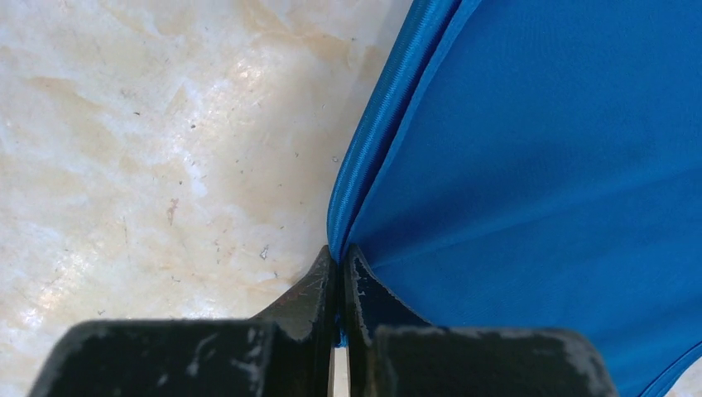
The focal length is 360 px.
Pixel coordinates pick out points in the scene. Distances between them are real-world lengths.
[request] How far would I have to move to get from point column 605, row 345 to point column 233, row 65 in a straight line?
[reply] 229 millimetres.
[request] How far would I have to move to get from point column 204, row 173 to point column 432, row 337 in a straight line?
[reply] 119 millimetres.
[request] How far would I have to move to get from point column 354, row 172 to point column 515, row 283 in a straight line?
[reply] 100 millimetres.
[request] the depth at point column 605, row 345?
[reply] 193 millimetres.
